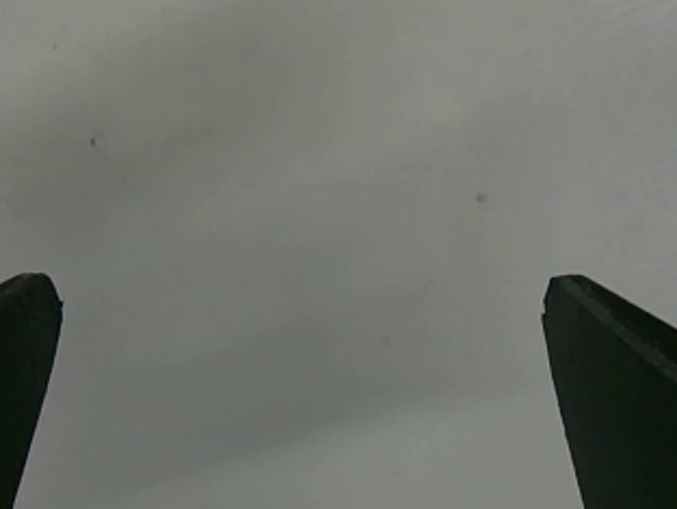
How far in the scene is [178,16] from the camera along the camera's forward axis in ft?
0.825

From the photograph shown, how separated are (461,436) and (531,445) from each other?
0.022 metres

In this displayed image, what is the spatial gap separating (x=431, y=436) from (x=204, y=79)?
5.35 inches

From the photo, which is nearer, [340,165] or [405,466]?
[340,165]

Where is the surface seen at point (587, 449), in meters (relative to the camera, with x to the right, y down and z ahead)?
(0.037, 0.029, 0.129)

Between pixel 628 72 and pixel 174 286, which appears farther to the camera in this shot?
pixel 174 286

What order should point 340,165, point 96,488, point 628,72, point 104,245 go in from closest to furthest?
point 628,72
point 340,165
point 104,245
point 96,488

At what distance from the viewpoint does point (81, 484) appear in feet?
1.016

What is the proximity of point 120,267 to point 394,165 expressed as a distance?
0.321 feet

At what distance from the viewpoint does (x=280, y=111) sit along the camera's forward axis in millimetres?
256

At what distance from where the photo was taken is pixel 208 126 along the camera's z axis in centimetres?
26.1

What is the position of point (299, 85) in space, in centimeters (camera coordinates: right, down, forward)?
(-1.2, -5.1, 25.2)

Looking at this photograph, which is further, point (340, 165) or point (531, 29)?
point (340, 165)

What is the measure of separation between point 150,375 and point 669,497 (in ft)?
0.717

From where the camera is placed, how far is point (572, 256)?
0.839 ft

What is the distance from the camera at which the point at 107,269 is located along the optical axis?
281 millimetres

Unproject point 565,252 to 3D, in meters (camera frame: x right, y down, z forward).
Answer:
(0.068, -0.001, 0.255)

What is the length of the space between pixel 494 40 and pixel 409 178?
0.156 feet

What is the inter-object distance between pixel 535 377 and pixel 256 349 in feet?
0.296

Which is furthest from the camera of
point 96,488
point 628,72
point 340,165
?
point 96,488

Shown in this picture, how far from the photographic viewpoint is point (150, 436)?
0.979 feet

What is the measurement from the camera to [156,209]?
0.272 meters

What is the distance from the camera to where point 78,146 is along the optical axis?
10.61 inches
